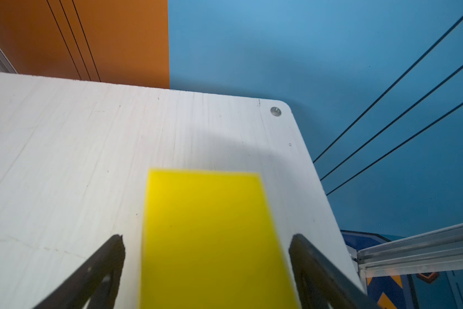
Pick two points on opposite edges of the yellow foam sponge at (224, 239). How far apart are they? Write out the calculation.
Actual size ~ 6.6 cm
Endpoints: (142, 239), (277, 239)
Size in pixels = 277 - 142 = 135 px
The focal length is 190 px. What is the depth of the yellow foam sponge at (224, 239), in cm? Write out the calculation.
Distance from the camera = focal length * actual size / size in pixels = 190 * 6.6 / 135 = 9.3 cm
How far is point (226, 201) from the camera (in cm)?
10.2
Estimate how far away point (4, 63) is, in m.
0.599
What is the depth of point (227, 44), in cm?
27.7
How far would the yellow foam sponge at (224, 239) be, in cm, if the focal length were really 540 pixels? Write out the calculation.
Distance from the camera = focal length * actual size / size in pixels = 540 * 6.6 / 135 = 26.4 cm
